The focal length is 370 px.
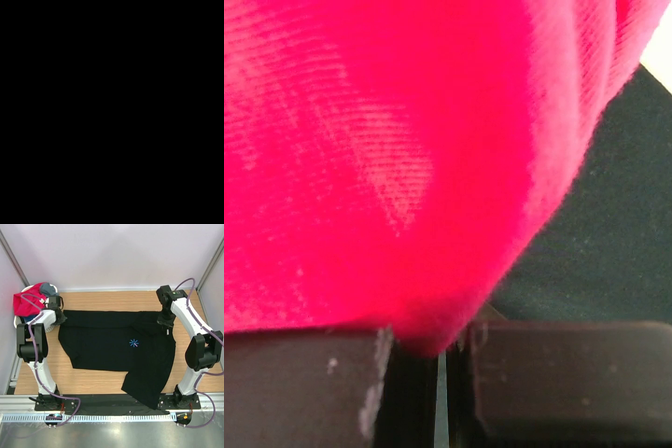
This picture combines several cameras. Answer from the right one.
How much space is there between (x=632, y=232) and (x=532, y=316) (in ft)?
0.214

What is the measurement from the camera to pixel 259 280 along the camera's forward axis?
0.074 metres

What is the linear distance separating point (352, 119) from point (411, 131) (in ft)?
0.039

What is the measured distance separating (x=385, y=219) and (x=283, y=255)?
2.2 cm

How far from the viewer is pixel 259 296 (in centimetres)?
7.4

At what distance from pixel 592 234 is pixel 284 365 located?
0.170m

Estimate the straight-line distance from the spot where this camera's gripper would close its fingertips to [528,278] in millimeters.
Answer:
53

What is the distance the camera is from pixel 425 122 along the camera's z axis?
7.3cm

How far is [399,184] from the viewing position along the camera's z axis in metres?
0.076

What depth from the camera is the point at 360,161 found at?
73mm

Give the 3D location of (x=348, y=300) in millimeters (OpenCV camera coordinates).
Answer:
(-21, 16, 77)

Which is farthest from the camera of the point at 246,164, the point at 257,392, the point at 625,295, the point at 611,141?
the point at 625,295

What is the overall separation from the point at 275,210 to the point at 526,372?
60 mm

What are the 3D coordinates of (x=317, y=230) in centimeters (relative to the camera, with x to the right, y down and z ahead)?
(-2.6, 0.1, 7.5)

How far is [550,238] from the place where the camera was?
0.177 metres

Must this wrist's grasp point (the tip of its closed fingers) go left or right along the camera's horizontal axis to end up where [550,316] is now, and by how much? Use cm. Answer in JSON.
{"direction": "right", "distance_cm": 5.5}

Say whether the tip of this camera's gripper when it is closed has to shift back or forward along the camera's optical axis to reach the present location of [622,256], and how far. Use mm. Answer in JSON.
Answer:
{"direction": "forward", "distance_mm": 34}

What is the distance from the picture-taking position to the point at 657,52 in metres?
0.159

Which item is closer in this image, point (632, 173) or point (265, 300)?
point (265, 300)

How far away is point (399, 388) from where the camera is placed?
4.4 centimetres

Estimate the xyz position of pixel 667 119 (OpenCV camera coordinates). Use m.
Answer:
(0.102, -0.049, 0.167)

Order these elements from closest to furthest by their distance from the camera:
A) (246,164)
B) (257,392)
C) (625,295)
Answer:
1. (257,392)
2. (246,164)
3. (625,295)

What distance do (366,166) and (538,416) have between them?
0.057 metres

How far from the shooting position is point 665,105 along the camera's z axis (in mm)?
166

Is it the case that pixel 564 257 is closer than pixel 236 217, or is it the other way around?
pixel 236 217

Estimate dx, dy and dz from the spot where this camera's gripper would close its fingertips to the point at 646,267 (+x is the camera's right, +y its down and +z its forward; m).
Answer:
(0.104, 0.003, 0.037)
